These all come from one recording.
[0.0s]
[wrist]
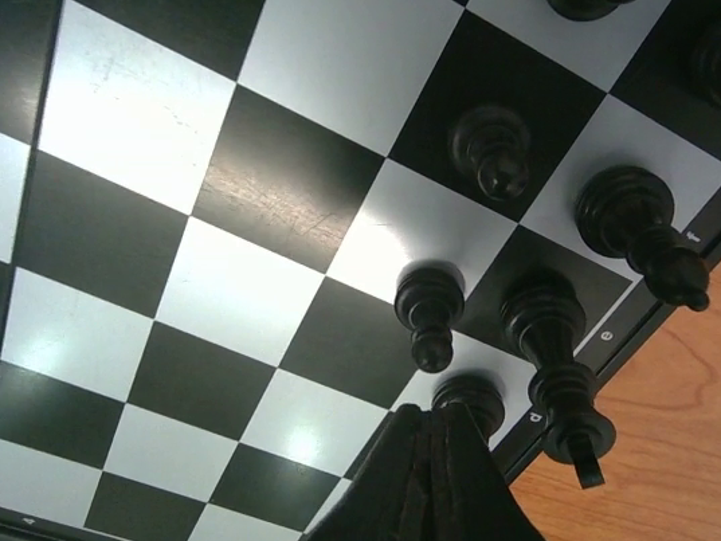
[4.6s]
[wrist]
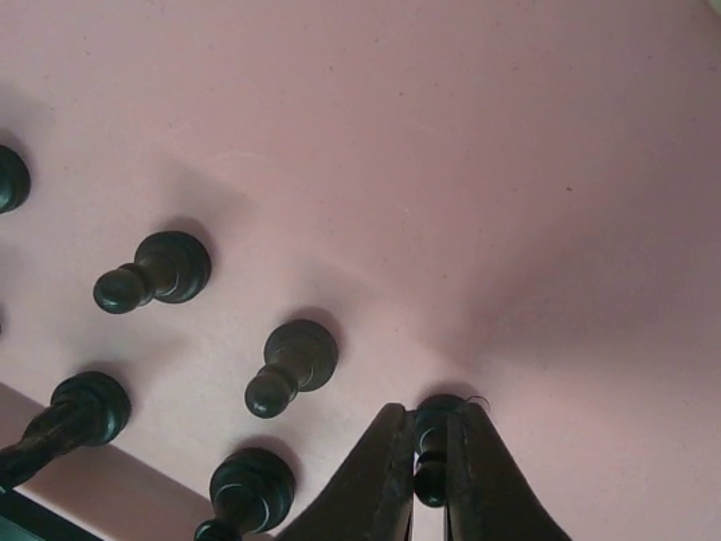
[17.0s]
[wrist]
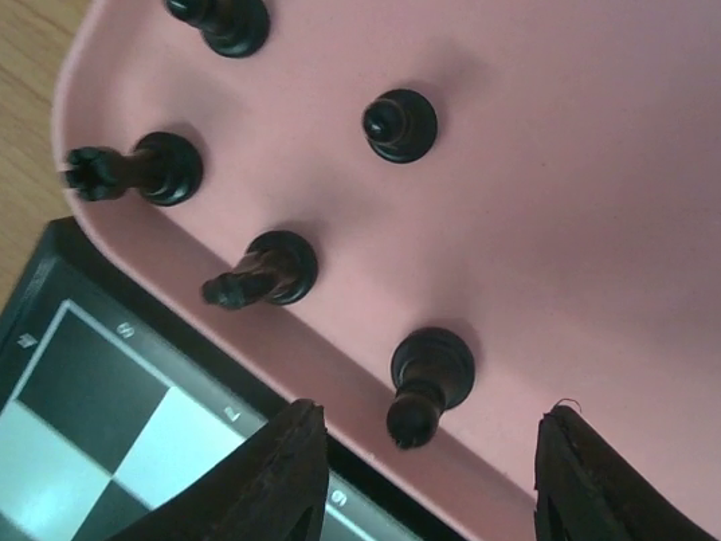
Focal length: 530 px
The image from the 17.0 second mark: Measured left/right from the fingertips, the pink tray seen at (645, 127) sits 4.2 cm right.
